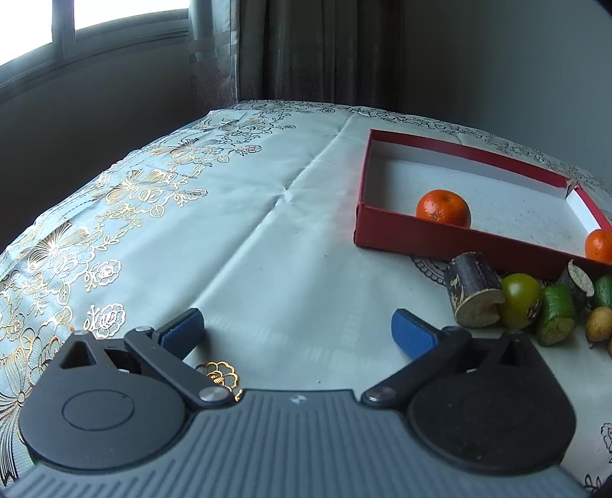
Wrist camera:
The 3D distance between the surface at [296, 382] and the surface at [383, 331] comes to 5.7 cm.
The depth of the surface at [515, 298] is 13.1 cm.
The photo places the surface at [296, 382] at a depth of 12.7 cm.
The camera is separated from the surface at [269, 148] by 36.3 cm.
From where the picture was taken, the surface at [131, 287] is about 17.2 cm away.
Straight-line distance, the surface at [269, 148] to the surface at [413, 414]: 35.8 cm.
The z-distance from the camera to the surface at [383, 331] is 15.0 cm.
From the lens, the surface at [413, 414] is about 5.0 cm away.
